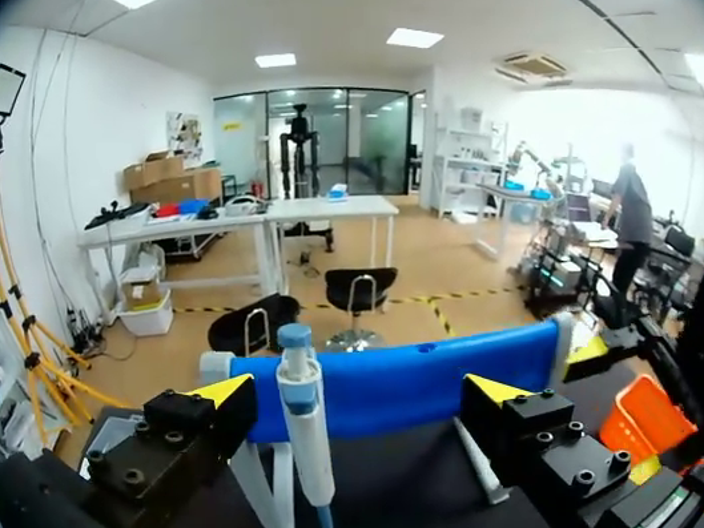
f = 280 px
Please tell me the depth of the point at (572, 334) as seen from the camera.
Approximately 191 millimetres.
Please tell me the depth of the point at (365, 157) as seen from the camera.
Approximately 5530 millimetres.
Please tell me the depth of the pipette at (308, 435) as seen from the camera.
Approximately 137 millimetres.
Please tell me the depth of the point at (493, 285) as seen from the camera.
Approximately 2341 millimetres.
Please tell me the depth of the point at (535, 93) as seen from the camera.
Approximately 3722 millimetres.
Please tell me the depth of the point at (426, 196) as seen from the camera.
Approximately 4779 millimetres.
